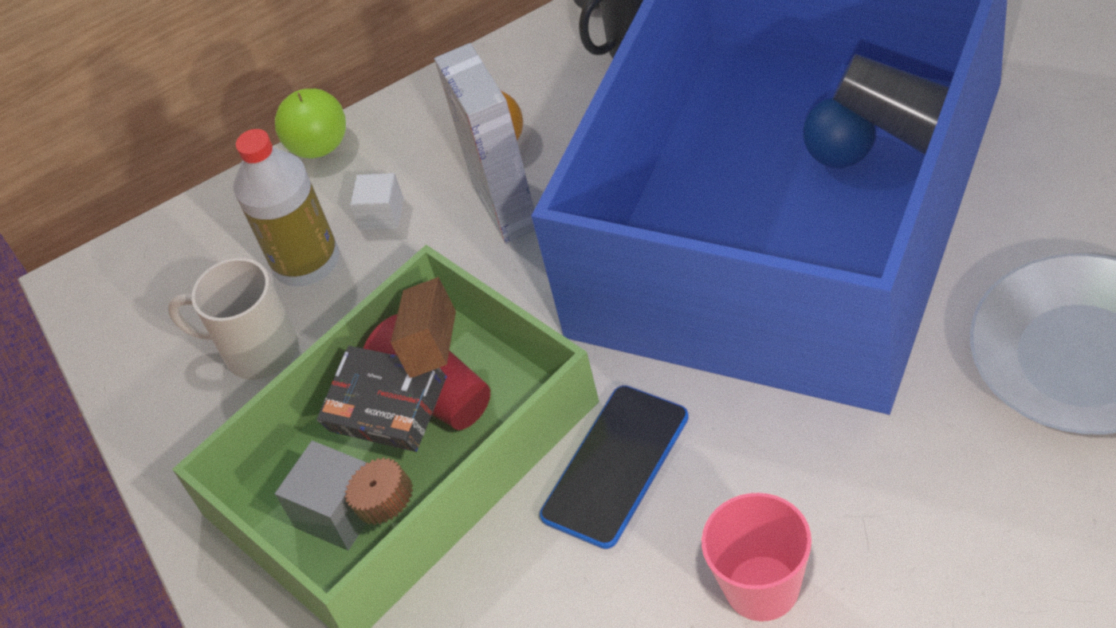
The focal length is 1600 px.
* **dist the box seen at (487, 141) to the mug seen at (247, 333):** 0.27 m
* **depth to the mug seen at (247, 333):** 1.42 m
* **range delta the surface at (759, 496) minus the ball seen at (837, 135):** -0.24 m
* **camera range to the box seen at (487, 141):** 1.42 m
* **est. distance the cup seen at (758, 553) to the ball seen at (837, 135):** 0.41 m
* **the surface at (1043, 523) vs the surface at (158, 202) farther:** the surface at (158, 202)
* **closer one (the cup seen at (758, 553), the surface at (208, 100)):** the cup seen at (758, 553)
